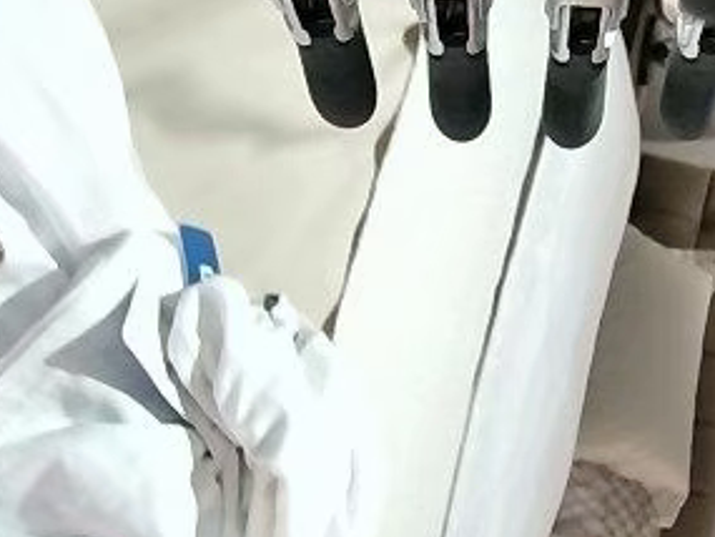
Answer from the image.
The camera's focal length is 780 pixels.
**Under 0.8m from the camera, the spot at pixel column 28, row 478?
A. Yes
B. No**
A

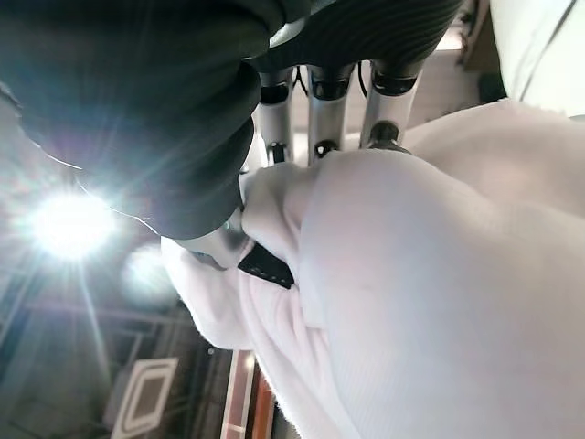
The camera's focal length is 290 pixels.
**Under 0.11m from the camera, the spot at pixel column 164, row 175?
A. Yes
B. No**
A

